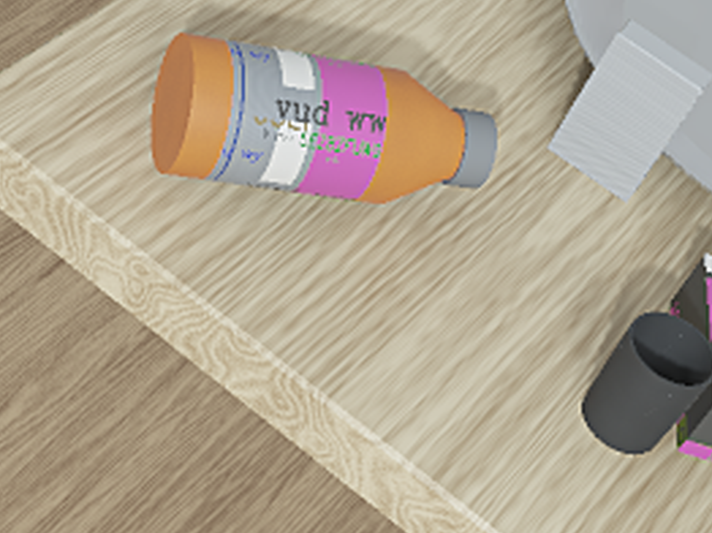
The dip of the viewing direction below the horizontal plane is 42°.
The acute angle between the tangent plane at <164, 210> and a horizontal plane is 0°.
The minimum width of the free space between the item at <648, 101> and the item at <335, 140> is 5 centimeters.
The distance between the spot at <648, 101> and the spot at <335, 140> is 14 centimeters.
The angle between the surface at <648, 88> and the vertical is 0°.
